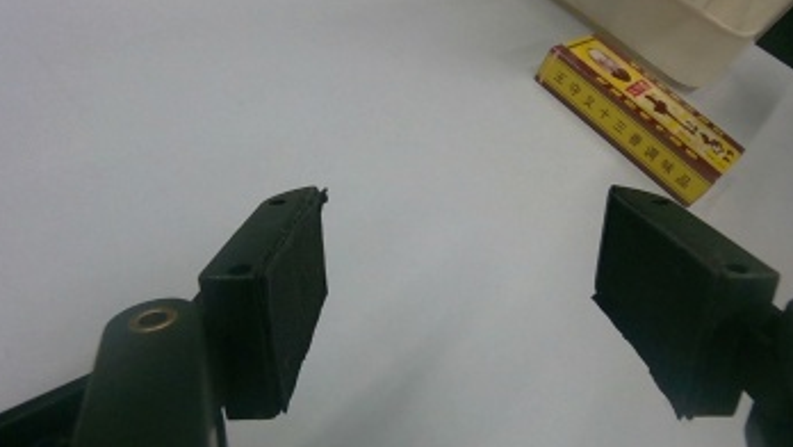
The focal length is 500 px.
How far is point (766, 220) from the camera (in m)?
0.304
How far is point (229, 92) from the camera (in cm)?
21.0
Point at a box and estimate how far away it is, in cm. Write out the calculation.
Pixel: (664, 135)
Edges: (554, 49), (716, 178)
Apparent size = sqrt((716 - 554)**2 + (178 - 49)**2) = 207 px
Actual size ~ 11.6 cm
Distance from the camera = focal length * actual size / apparent size = 500 * 11.6 / 207 = 28.0 cm
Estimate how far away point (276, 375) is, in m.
0.073
